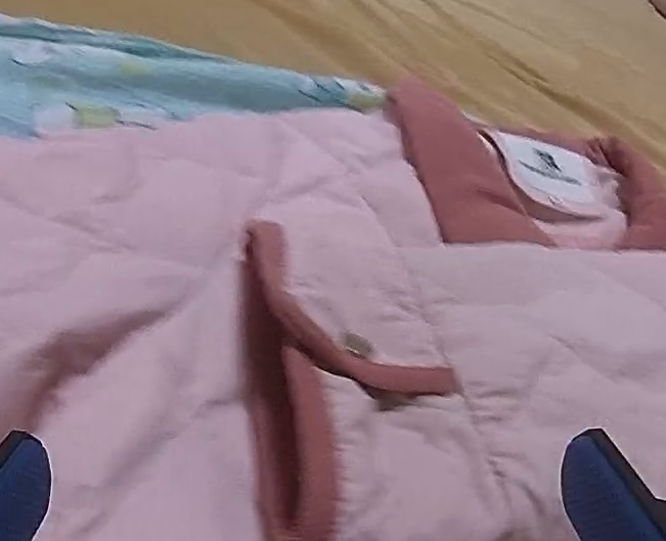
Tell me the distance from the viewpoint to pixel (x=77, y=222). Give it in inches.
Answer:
roughly 10.0in
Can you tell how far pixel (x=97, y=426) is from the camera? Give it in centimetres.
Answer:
roughly 19.5cm
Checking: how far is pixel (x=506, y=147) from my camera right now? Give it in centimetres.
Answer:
roughly 41.1cm
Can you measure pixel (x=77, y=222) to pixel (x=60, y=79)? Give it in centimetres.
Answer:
roughly 17.4cm
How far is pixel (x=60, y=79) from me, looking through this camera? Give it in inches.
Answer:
roughly 14.7in
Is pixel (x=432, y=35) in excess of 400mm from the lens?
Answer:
yes
